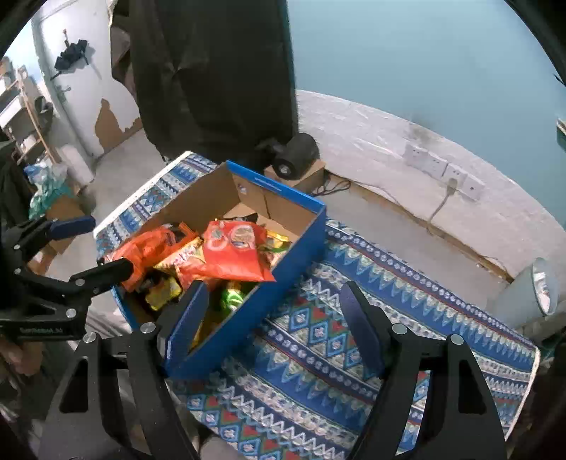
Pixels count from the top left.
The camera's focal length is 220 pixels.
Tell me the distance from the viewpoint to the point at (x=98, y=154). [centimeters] 172.0
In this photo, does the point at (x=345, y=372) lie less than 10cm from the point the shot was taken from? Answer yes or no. No
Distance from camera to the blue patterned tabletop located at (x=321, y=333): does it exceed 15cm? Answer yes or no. Yes
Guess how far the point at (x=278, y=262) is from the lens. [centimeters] 24.8
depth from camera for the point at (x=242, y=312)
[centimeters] 23.4
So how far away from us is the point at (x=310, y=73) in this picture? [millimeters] 688
